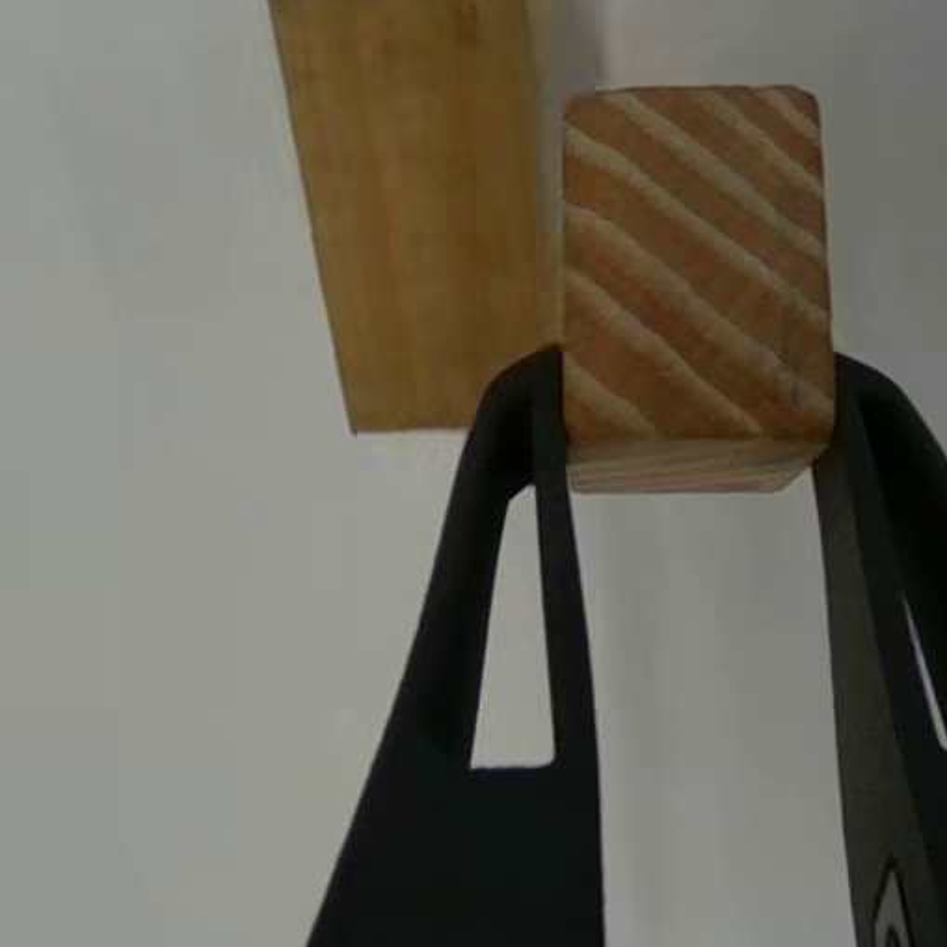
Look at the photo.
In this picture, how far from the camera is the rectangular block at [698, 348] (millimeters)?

108

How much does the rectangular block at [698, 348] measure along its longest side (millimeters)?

38

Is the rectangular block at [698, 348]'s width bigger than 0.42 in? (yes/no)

yes

